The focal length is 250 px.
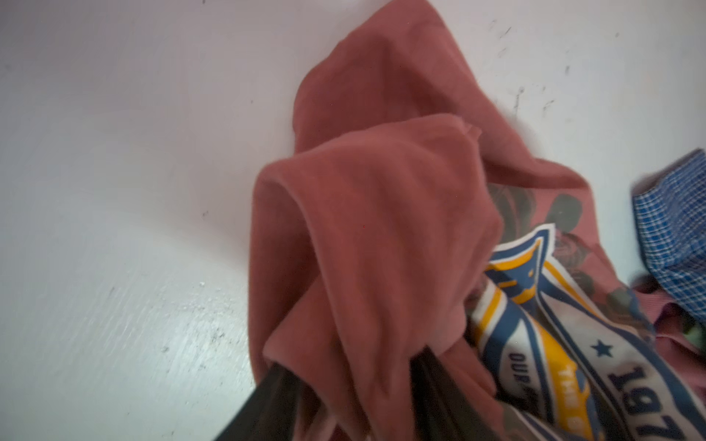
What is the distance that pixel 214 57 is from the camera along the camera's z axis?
4.85 inches

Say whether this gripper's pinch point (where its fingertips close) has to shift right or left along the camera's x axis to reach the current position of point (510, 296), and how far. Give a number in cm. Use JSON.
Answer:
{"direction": "right", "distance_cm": 7.7}

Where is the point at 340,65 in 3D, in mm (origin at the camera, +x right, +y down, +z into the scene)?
(-7, -75, 129)

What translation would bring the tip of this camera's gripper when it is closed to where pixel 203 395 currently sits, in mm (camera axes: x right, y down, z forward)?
(-82, 40, 41)

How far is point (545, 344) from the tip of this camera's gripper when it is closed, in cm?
8.0

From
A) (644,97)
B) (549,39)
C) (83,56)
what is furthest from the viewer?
(644,97)

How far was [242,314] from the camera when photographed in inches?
5.39

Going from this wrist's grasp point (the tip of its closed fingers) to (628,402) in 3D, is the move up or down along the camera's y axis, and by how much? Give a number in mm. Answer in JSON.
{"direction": "down", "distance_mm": 23}

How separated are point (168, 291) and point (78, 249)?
0.042 meters

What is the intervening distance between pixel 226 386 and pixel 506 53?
0.848ft

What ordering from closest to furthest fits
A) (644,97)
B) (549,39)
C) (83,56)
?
(83,56) → (549,39) → (644,97)

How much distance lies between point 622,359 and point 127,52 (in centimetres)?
26.2

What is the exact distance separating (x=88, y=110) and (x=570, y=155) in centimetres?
29.4

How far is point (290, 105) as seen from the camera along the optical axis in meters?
0.133

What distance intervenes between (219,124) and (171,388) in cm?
13.3

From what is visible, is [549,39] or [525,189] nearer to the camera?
[525,189]

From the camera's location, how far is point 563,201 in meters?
0.123

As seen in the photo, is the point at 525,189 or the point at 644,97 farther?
the point at 644,97

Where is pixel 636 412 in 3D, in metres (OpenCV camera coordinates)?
(0.118, 0.076, 0.102)

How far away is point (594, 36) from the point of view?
18.3cm

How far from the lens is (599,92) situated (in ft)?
0.617

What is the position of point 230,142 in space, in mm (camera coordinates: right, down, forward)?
(-64, -36, 127)

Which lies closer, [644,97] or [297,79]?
[297,79]

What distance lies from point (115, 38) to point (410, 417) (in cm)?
18.7

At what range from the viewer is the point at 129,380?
12.5 centimetres

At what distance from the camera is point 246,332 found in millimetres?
139

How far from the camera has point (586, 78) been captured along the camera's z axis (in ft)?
0.603
